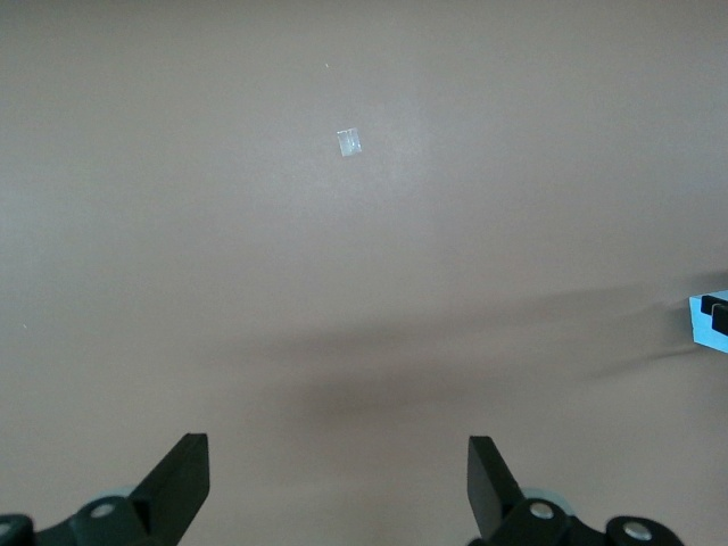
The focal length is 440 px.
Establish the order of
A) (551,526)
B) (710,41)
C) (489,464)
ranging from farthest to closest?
1. (710,41)
2. (489,464)
3. (551,526)

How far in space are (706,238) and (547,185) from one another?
0.685 ft

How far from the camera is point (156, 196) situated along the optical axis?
0.54 metres

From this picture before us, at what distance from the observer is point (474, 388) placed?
564 millimetres

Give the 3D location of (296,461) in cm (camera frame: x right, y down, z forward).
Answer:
(-9.4, 24.2, 58.0)

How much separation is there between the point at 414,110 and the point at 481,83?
85 mm

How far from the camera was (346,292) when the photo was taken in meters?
0.55

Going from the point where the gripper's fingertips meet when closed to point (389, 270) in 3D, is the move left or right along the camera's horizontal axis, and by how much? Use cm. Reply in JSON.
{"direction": "right", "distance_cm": 3.8}

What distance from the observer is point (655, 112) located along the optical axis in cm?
51.8

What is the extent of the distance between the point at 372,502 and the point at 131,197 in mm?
500

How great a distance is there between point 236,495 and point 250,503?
23 millimetres

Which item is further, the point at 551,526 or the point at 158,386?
the point at 158,386

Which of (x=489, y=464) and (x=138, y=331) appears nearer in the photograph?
(x=489, y=464)

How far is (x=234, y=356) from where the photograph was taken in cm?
56.4

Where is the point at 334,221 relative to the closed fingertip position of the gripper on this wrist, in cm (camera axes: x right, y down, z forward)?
(-2.9, -13.2, 37.6)

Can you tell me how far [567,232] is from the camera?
21.19 inches

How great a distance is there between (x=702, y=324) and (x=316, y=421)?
495mm

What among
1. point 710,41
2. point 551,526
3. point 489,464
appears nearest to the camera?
point 551,526

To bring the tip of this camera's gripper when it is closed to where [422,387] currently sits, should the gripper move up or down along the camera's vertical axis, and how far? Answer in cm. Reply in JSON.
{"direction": "down", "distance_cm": 7.8}

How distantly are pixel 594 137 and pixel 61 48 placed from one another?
640mm

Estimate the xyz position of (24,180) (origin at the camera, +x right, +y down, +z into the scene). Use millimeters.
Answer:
(-423, -120, 538)

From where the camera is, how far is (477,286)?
548 mm

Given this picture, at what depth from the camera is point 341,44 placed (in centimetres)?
51.3

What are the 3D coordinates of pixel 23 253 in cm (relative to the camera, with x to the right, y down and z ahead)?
(-43.4, -3.1, 55.0)

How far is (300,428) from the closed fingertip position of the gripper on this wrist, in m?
0.44

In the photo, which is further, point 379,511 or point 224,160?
point 379,511

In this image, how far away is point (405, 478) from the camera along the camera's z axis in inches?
22.87
